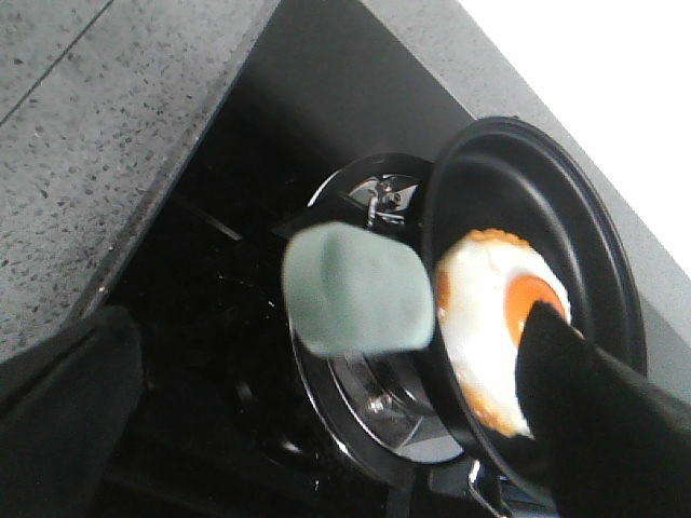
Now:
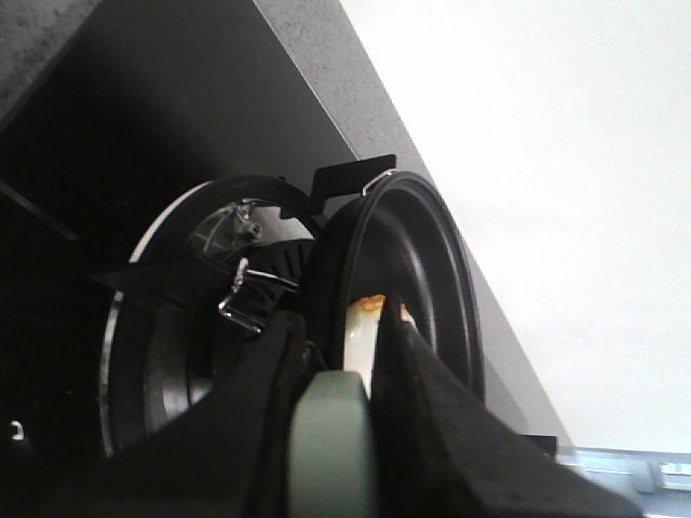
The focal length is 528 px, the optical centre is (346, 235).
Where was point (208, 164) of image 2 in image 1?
[353, 150]
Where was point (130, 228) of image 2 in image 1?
[297, 200]
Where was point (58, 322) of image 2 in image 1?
[255, 267]
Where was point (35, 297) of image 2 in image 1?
[237, 249]
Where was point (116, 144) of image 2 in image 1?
[280, 139]
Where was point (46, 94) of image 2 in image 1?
[230, 107]
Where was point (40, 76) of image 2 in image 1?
[225, 95]
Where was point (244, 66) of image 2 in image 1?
[374, 69]
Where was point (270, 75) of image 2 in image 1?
[398, 73]
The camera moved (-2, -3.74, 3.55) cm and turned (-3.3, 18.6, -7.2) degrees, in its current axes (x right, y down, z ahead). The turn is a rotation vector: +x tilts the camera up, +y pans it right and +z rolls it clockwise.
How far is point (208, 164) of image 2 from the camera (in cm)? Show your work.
Same point in image 1: (353, 150)
Lens distortion: small
With the camera's turn undone = (353, 150) rotated by (3.3, -18.6, 7.2) degrees = (189, 104)
Shift in y = 104 - 164 = -60 px
Pixels from centre = 104 - 235 = -131 px
Depth = (focal length * move down - pixels from centre * move ahead) / shift = (528 * (-3.74) - (-131) * 3.55) / (-60) = (-1974.72 - (-465.05)) / (-60) = -1509.67 / (-60) = 25.2 cm
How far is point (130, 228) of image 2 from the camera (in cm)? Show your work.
Same point in image 1: (297, 200)
Lens distortion: small
With the camera's turn undone = (297, 200) rotated by (3.3, -18.6, 7.2) degrees = (119, 147)
Shift in y = 147 - 228 = -81 px
Pixels from centre = 147 - 235 = -88 px
Depth = (focal length * move down - pixels from centre * move ahead) / shift = (528 * (-3.74) - (-88) * 3.55) / (-81) = (-1974.72 - (-312.4)) / (-81) = -1662.32 / (-81) = 20.5 cm
